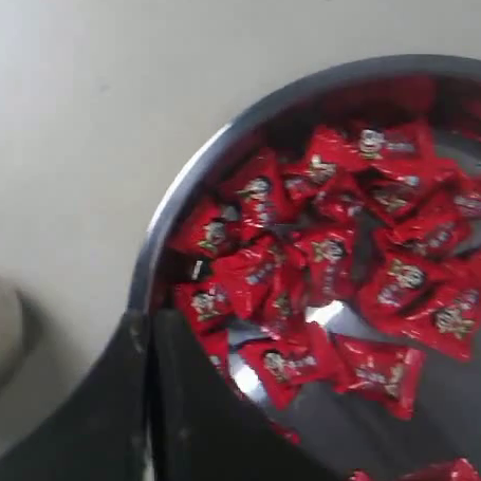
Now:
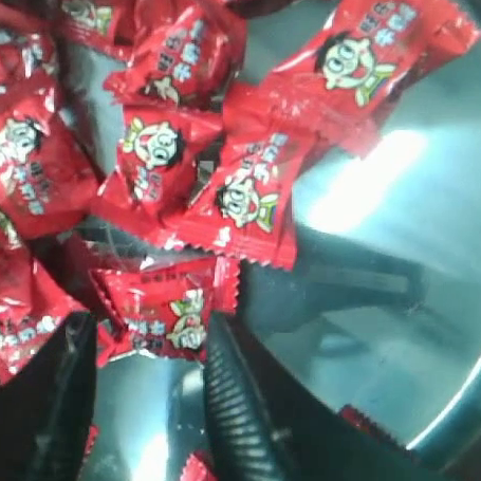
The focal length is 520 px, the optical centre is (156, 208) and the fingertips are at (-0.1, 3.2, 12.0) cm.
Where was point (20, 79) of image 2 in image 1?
[342, 220]
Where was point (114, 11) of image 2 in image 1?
[407, 204]
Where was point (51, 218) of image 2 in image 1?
[331, 297]
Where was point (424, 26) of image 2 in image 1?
out of view
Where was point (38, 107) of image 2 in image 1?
[347, 237]
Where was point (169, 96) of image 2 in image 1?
[421, 253]
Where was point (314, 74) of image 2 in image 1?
out of view
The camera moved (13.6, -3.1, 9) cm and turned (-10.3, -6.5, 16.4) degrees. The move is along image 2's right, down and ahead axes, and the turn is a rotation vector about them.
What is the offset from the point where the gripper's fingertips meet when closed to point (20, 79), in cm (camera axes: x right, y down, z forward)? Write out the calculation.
Match in image 1: (342, 220)
Lens distortion: small
Corrected for the turn = (342, 220) rotated by (10.3, 6.5, -16.4) degrees = (398, 59)
Disparity in x = 398 - 20 = 378 px
Pixels from centre = 398 - 156 = 242 px
Depth = (focal length * move right - pixels from centre * move ahead) / disparity = (520 * 13.6 - 242 * 9) / 378 = (7072 - 2178) / 378 = 4894 / 378 = 12.9 cm
Right of the camera = (x - centre x) * depth / focal length = (20 - 156) * 12.9 / 520 = -3.4 cm
Down from the camera = (y - centre y) * depth / focal length = (79 - 208) * 12.9 / 520 = -3.2 cm
Offset = (right, down, depth) - fingertips = (-3.4, -3.2, 12.9) - (-0.1, 3.2, 12.0) = (-3.3, -6.4, 0.9) cm
Between the fingers? no
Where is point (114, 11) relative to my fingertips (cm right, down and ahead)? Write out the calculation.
Match in image 1: (407, 204)
Lens distortion: small
Corrected for the turn = (407, 204) rotated by (10.3, 6.5, -16.4) degrees = (466, 20)
Disparity in x = 466 - 114 = 352 px
Pixels from centre = 466 - 156 = 310 px
Depth = (focal length * move right - pixels from centre * move ahead) / disparity = (520 * 13.6 - 310 * 9) / 352 = (7072 - 2790) / 352 = 4282 / 352 = 12.2 cm
Right of the camera = (x - centre x) * depth / focal length = (114 - 156) * 12.2 / 520 = -1.0 cm
Down from the camera = (y - centre y) * depth / focal length = (11 - 208) * 12.2 / 520 = -4.6 cm
Offset = (right, down, depth) - fingertips = (-1.0, -4.6, 12.2) - (-0.1, 3.2, 12.0) = (-0.9, -7.8, 0.2) cm
Between the fingers? no
